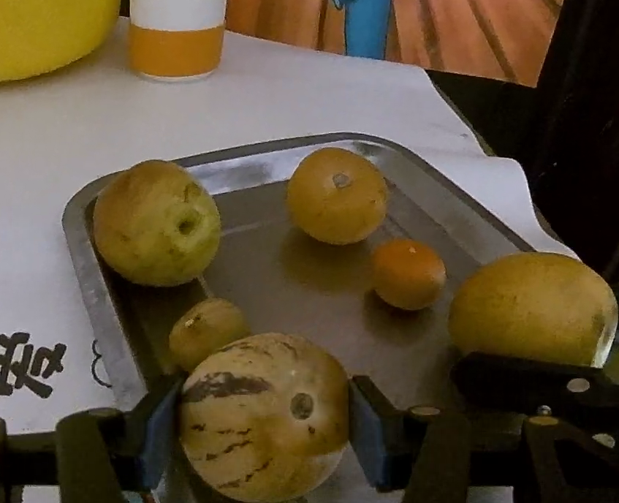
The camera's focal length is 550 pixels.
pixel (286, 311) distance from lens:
23.1 centimetres
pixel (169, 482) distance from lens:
14.8 centimetres
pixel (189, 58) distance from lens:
40.2 centimetres
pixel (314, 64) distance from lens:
49.0 centimetres
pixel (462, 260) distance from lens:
27.1 centimetres
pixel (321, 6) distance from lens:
73.5 centimetres
